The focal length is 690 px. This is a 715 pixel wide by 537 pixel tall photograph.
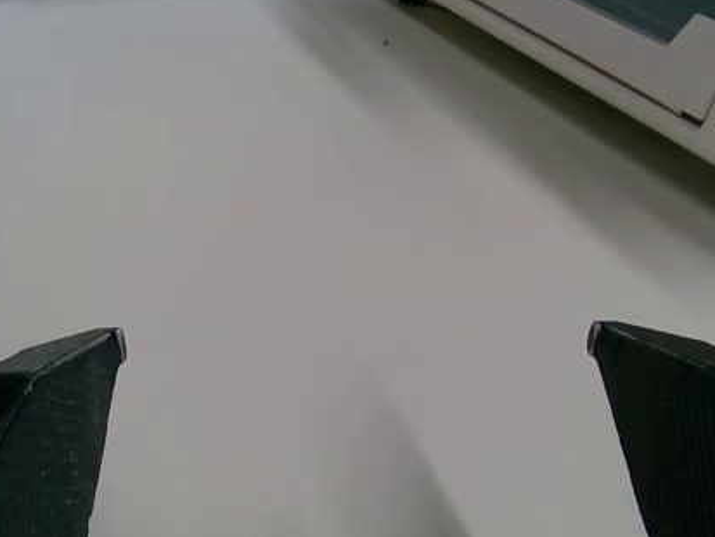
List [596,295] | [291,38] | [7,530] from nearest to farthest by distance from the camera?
[7,530]
[596,295]
[291,38]

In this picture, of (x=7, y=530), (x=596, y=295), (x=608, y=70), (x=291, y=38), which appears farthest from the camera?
(x=291, y=38)

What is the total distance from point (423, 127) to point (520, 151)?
42mm

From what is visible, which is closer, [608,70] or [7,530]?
[7,530]

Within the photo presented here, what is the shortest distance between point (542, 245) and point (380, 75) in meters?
0.153

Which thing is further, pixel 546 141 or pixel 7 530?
pixel 546 141

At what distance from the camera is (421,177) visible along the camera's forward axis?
25.9 centimetres

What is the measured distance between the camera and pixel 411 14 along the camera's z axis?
0.424 metres

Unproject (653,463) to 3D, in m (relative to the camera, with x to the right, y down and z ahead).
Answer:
(0.037, 0.024, 0.086)

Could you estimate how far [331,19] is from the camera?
40.7cm

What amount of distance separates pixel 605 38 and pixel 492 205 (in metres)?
0.084

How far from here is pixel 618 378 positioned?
0.097 meters

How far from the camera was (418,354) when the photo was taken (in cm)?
17.8

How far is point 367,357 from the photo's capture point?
17.5 cm

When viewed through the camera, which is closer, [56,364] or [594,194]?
[56,364]

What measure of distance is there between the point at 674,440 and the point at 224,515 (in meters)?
0.088

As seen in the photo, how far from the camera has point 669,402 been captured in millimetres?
83

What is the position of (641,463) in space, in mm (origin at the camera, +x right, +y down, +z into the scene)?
(37, 25, 89)

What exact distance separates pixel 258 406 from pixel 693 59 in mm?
191

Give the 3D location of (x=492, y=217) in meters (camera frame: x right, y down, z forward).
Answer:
(0.046, -0.017, 0.240)

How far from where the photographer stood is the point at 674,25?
0.248 metres

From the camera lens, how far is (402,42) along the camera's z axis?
385mm
